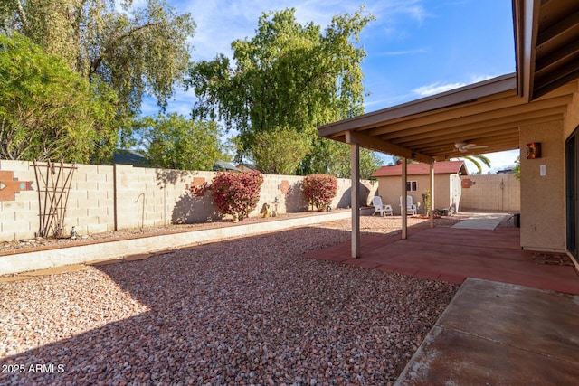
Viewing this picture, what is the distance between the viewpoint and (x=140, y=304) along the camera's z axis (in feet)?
11.4

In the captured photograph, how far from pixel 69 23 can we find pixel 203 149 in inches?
258

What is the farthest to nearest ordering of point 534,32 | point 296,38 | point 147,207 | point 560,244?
point 296,38
point 147,207
point 560,244
point 534,32

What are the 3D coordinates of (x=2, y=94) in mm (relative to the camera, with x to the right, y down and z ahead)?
(-6318, -2169, 5914)

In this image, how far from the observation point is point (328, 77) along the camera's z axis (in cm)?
1902

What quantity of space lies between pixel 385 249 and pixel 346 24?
56.3 feet

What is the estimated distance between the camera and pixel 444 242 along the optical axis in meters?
6.75

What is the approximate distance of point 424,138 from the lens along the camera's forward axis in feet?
20.8

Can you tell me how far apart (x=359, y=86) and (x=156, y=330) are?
801 inches

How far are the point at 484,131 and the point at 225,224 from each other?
7.43 m

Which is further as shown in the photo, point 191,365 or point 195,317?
point 195,317

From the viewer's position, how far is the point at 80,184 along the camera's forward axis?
6.91 metres

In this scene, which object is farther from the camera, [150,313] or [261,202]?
[261,202]

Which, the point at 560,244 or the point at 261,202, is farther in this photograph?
the point at 261,202

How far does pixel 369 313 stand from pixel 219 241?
16.9 ft

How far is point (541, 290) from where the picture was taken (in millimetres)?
3365

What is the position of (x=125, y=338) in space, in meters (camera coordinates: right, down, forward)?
(-1.61, 1.43, 2.63)

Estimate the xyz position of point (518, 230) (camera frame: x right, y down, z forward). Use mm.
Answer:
(7143, 1155, 8375)

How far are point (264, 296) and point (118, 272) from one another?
2940 millimetres

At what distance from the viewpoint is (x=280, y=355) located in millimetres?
2314

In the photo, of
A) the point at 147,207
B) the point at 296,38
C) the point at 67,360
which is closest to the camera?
the point at 67,360

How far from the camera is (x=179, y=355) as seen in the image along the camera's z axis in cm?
234

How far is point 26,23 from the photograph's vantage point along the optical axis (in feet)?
30.5
